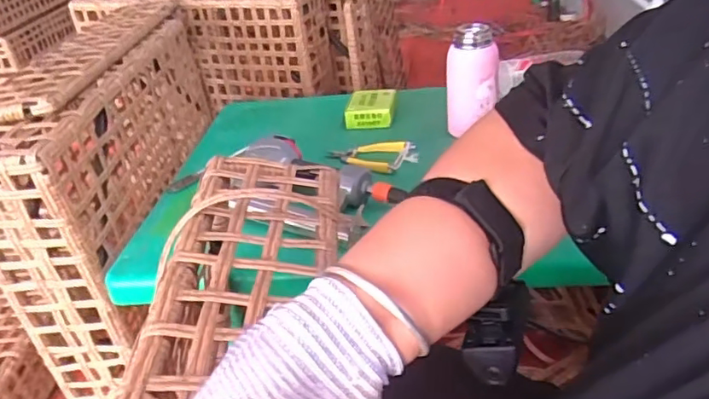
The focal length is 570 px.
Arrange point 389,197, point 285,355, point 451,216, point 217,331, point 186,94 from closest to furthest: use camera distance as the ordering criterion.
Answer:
point 285,355
point 451,216
point 217,331
point 389,197
point 186,94

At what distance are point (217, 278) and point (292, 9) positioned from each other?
84.2 cm

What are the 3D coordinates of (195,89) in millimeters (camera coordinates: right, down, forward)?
(-336, -234, 1208)

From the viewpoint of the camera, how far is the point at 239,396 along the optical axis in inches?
9.88

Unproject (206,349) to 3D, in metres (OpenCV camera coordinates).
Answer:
(-0.096, 0.098, 0.368)

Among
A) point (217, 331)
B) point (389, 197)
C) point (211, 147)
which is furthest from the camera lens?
point (211, 147)

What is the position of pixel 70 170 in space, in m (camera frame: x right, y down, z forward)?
(-0.353, -0.037, 0.708)

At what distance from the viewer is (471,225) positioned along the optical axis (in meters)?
0.316

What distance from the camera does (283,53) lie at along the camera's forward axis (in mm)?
1216

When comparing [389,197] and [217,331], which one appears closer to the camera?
[217,331]

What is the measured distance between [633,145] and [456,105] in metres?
0.625

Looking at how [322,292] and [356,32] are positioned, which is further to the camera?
[356,32]

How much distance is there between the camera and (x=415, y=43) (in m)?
2.318

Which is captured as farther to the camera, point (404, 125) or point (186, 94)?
point (186, 94)

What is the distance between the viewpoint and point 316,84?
4.423ft

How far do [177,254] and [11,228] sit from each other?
0.388m

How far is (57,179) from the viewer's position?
0.685 meters

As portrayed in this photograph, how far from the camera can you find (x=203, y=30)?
1.243 meters

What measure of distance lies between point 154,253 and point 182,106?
54.2 centimetres

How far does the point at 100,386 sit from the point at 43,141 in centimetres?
40.6

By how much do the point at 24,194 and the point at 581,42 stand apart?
2.343 m

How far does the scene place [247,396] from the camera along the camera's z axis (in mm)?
252

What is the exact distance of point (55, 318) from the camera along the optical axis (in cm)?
79.5
